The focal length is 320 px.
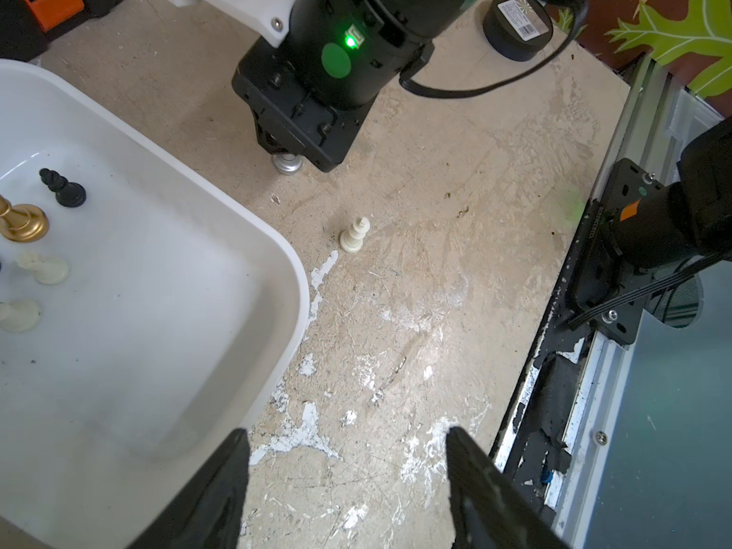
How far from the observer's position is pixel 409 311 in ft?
0.880

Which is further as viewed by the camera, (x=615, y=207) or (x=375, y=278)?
(x=615, y=207)

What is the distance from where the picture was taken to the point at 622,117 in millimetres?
414

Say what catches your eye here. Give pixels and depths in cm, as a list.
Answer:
- white storage box (294, 283): 19.1 cm
- black round puck (517, 23): 37.2 cm

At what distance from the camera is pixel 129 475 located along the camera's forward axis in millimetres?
182

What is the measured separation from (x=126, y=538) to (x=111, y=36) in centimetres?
34.5

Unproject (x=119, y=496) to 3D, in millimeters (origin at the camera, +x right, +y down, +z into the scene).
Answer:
(-129, 109, 162)

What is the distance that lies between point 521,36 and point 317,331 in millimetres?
389

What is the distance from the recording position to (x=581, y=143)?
381mm

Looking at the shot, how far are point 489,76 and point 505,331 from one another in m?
0.275

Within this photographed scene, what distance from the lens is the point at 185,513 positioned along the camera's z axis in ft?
0.207

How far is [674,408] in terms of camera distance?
31.2 cm

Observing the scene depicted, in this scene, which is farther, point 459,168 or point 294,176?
point 459,168

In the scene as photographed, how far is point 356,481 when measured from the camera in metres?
0.225

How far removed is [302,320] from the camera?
7.00 inches

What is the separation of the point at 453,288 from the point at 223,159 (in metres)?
0.223

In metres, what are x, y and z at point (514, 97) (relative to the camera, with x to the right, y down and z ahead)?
(0.170, -0.192, 0.371)

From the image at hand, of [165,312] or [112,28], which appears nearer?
[165,312]
